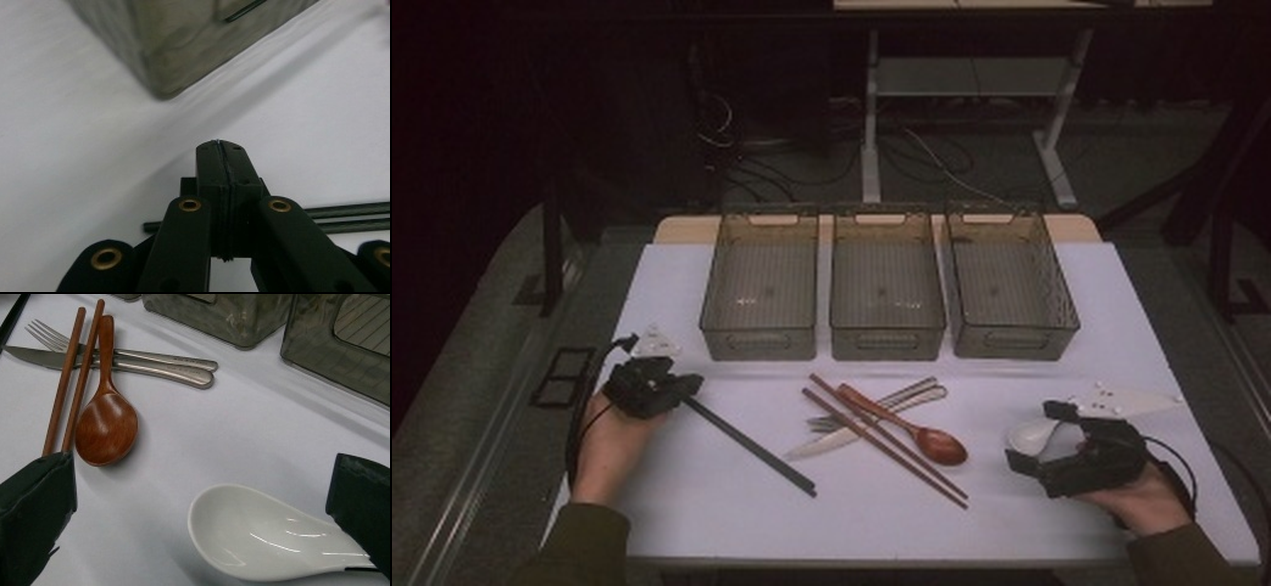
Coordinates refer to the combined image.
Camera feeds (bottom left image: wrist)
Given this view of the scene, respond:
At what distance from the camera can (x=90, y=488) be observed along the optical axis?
155 mm

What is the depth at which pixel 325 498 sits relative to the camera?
0.466ft

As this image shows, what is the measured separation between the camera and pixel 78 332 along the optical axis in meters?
0.26

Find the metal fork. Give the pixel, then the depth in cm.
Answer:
(160, 358), 22.6 cm

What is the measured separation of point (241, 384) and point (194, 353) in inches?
2.33

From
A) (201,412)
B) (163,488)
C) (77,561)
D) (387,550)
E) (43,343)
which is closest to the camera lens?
(387,550)

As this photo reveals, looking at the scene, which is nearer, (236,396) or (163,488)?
(163,488)

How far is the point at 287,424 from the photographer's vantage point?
0.17 m

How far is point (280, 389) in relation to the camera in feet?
0.64

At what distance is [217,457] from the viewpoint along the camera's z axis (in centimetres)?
16.3

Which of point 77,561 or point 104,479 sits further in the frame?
point 104,479

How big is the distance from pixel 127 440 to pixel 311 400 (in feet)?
0.41

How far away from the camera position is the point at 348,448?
161 millimetres

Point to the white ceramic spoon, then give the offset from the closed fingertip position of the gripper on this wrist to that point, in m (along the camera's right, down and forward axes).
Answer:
(262, 534), offset (0.031, 0.037, 0.013)

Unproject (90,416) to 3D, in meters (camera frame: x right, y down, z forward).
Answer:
(-0.070, -0.016, 0.174)

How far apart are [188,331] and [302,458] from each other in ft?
0.55

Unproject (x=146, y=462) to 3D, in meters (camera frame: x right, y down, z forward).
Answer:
(-0.030, 0.014, 0.164)

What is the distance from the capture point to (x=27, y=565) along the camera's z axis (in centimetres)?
5.9

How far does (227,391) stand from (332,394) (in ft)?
0.23
